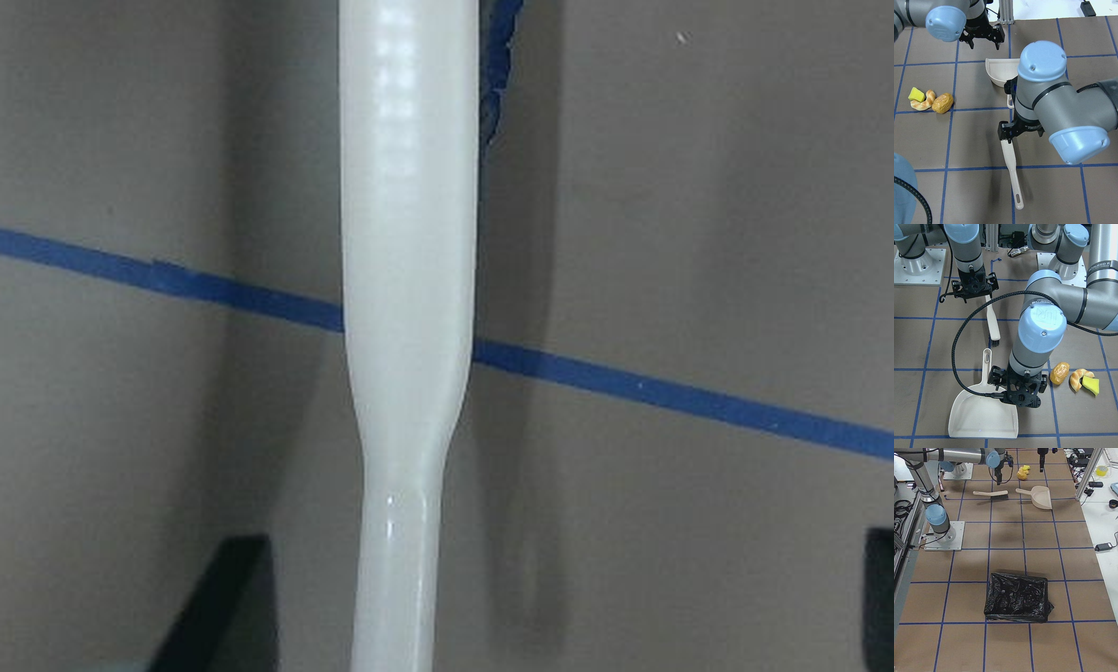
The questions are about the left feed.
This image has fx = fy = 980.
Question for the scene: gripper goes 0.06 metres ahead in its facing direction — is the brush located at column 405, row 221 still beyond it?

Yes.

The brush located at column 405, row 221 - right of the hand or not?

No.

